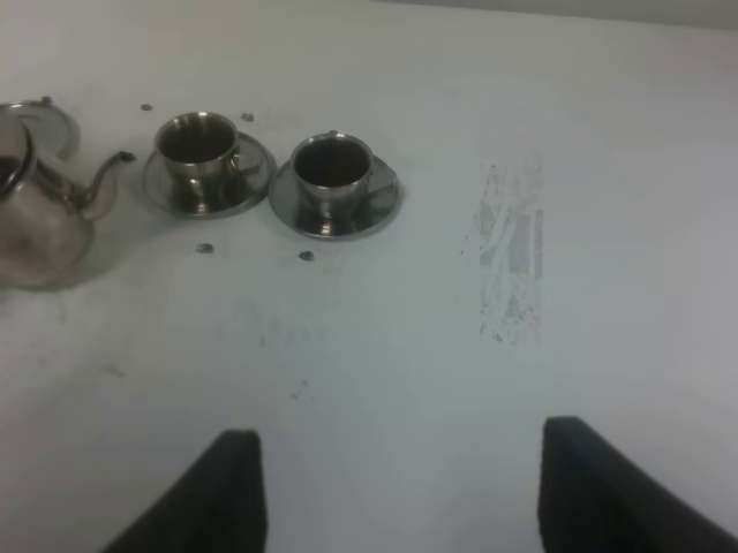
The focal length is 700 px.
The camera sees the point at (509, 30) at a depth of 659 millimeters.
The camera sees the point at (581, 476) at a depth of 96 millimeters.
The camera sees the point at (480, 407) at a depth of 398 millimeters.
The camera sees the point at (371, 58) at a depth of 626 millimeters.
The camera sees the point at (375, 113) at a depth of 575 millimeters.
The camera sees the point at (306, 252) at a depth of 474 millimeters.
